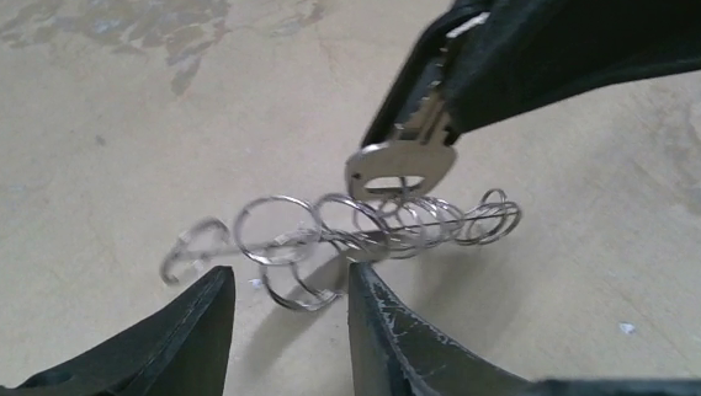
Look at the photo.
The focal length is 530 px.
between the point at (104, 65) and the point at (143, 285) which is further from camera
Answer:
The point at (104, 65)
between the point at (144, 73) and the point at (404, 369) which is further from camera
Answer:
The point at (144, 73)
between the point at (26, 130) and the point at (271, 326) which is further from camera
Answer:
The point at (26, 130)
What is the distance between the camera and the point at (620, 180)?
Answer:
~274mm
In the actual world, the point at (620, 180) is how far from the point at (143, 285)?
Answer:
~243mm
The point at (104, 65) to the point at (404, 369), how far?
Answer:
~330mm
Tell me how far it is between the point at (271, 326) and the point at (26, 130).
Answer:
~203mm
